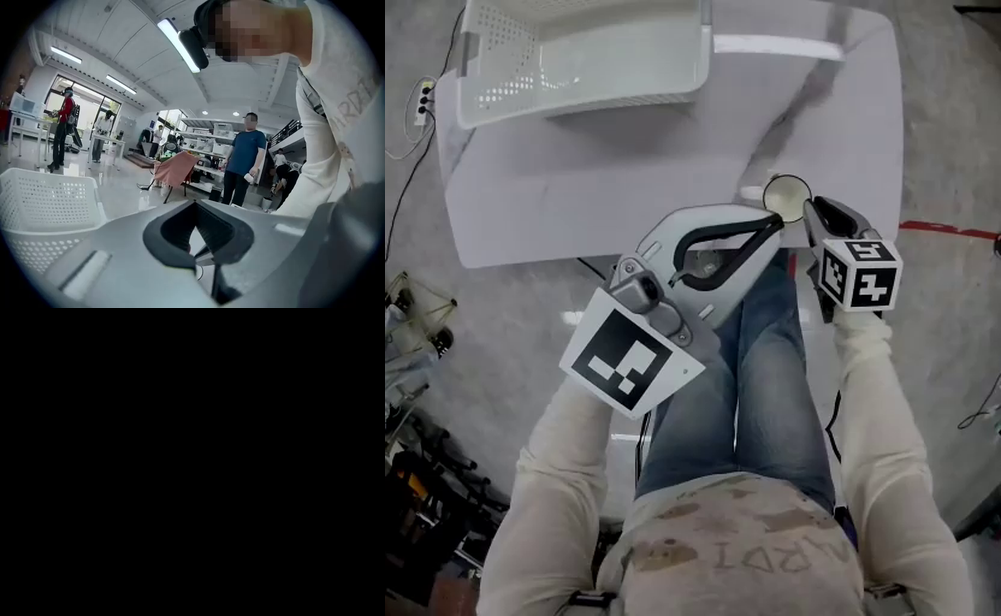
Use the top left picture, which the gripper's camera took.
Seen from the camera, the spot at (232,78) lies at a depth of 1.67 m.
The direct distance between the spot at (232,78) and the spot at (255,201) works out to 3.19 m.
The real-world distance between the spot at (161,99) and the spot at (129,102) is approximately 1.86 m.
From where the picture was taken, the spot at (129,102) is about 3.50 m away.
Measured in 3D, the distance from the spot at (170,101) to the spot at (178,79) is 1.34 m.
